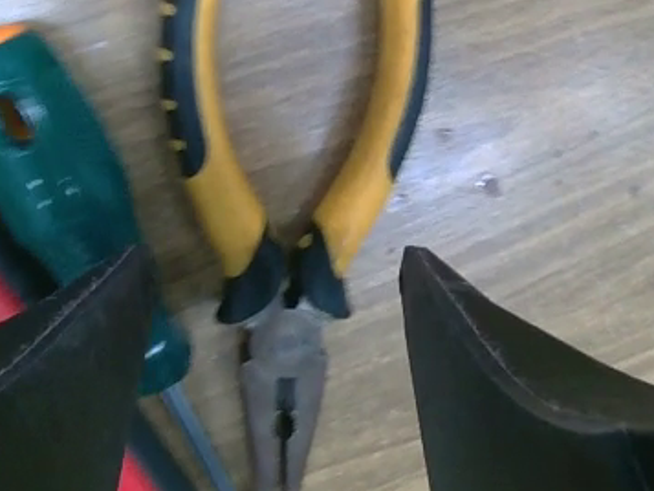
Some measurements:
Input: If someone named the wrong side of the orange pliers @ (211, 147) for the green screwdriver @ (44, 147) from the camera's view, which side would a correction say: right or left?
Output: left
Input: If the green screwdriver @ (44, 147) and the orange pliers @ (211, 147) swapped places, which one would move rightward in the picture, the orange pliers @ (211, 147) or the green screwdriver @ (44, 147)?
Output: the green screwdriver
